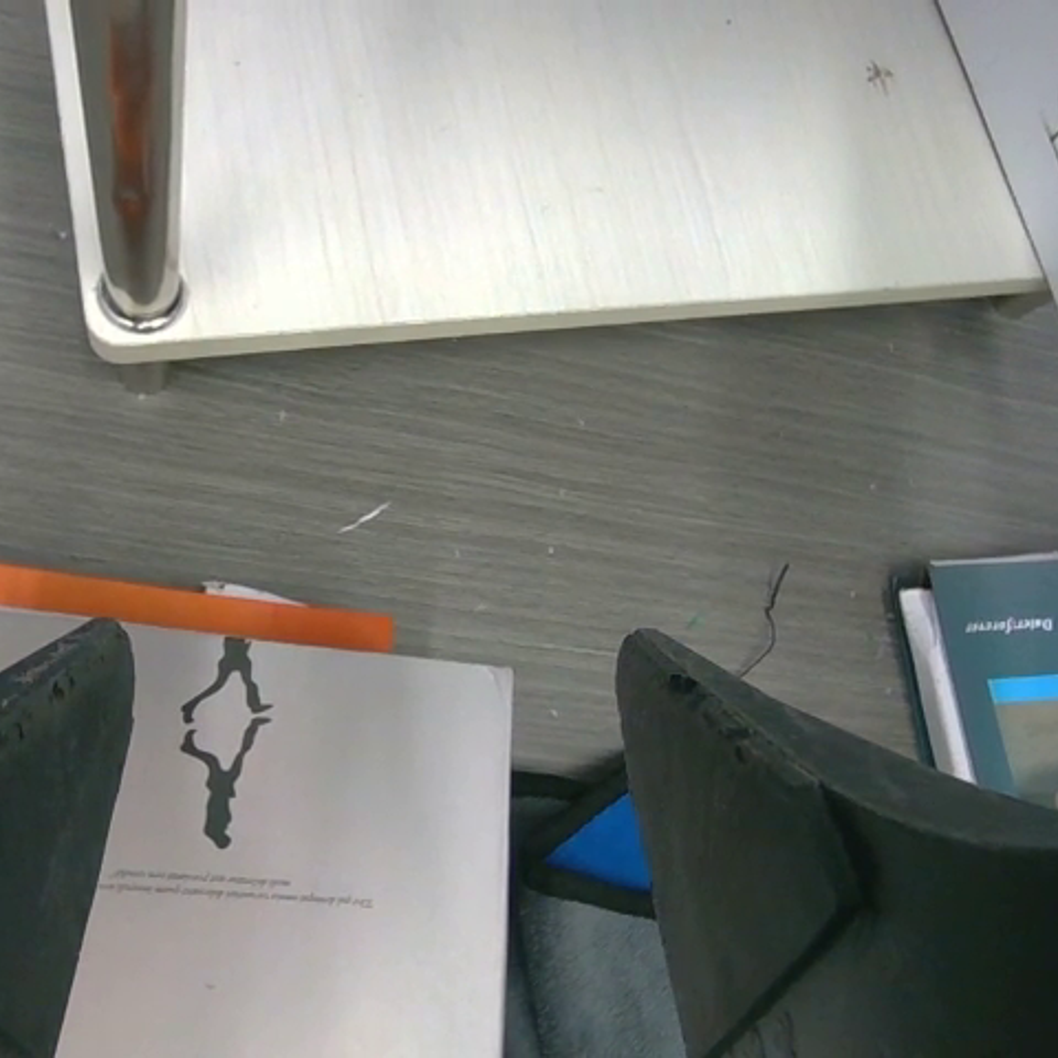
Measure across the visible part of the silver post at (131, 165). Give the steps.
Physical span ≈ 2.4 cm
Edge pixels: (91, 165), (179, 165)
Apparent span = 179 - 91 = 88 px
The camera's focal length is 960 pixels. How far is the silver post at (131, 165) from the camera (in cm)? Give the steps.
Depth = focal length · physical span / apparent span = 960 · 2.4 / 88 = 26.2 cm
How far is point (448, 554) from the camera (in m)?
0.407
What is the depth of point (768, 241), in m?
0.405
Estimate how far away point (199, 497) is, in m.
0.389
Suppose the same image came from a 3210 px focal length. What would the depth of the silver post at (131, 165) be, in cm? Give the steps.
Depth = focal length · physical span / apparent span = 3210 · 2.4 / 88 = 87.5 cm
